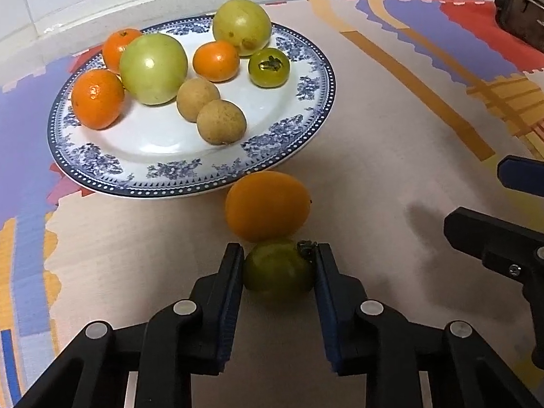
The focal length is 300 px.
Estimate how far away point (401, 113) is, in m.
0.204
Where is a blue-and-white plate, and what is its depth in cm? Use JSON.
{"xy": [183, 181], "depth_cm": 14.5}
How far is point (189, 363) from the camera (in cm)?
6.4
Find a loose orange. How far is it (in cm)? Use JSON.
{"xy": [267, 204], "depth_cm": 12.3}
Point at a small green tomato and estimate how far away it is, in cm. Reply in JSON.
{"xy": [278, 272], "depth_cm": 10.4}
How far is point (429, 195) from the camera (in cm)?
15.9
